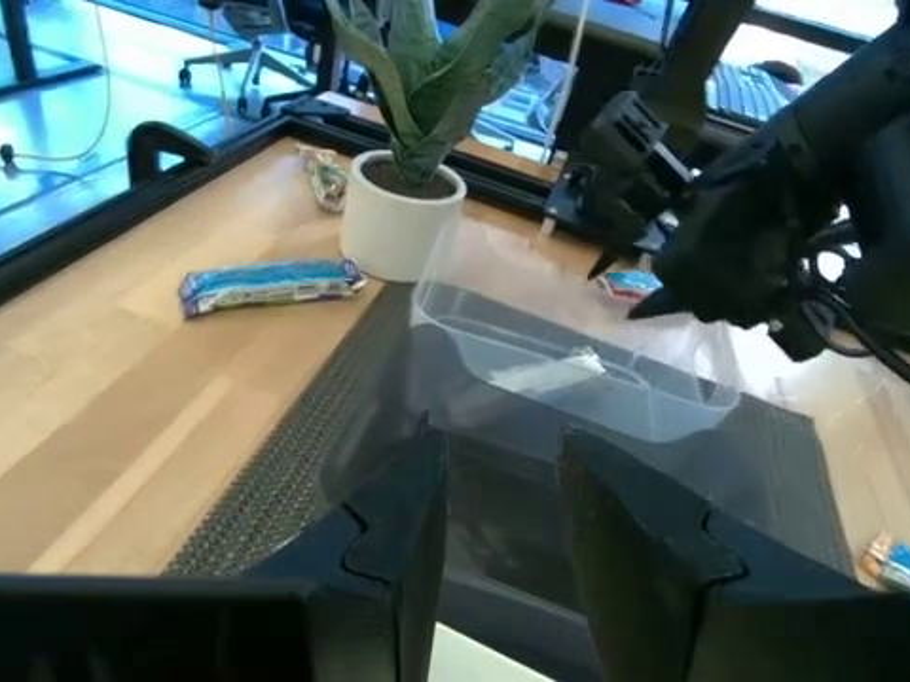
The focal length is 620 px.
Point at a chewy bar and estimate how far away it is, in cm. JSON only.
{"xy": [296, 281], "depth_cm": 45.6}
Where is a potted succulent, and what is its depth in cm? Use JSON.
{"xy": [440, 76], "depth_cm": 41.2}
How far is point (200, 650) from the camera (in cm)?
3.5
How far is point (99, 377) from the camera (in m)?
0.365
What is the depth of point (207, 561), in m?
0.292
